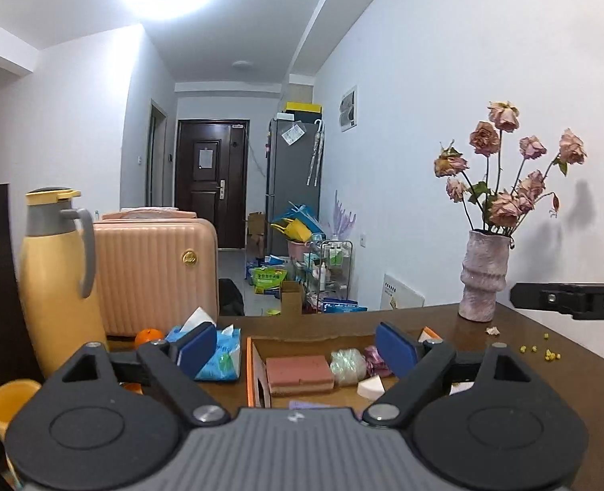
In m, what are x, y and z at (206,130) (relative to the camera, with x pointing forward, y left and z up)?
(4.405, 1.532, 1.862)

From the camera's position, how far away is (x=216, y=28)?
238.6cm

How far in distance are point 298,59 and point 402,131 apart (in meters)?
2.184

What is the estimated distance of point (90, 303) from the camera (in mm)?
359

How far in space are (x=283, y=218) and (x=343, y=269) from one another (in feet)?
3.176

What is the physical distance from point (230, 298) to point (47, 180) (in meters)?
2.488

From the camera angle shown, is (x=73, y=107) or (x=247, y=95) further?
(x=247, y=95)

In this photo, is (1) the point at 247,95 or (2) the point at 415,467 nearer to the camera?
(2) the point at 415,467

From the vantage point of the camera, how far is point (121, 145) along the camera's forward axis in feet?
7.340

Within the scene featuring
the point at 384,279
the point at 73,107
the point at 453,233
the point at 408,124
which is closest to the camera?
the point at 453,233

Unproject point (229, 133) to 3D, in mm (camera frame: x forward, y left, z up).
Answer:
(4492, 1172, 1815)

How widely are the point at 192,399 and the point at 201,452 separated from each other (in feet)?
0.064

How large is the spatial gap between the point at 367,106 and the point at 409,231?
1.040 meters

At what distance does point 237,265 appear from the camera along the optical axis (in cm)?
391.8

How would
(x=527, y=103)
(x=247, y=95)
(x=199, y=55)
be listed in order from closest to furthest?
(x=527, y=103) < (x=199, y=55) < (x=247, y=95)

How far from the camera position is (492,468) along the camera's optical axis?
3.4cm

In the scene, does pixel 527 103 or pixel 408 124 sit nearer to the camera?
pixel 527 103

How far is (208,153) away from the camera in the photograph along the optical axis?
14.720ft

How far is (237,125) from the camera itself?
177.19 inches

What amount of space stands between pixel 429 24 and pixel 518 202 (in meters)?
1.158

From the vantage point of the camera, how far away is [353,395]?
16.54 inches

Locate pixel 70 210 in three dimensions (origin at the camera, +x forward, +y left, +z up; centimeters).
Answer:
(31.6, 31.6, 5.0)

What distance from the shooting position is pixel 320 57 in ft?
9.342
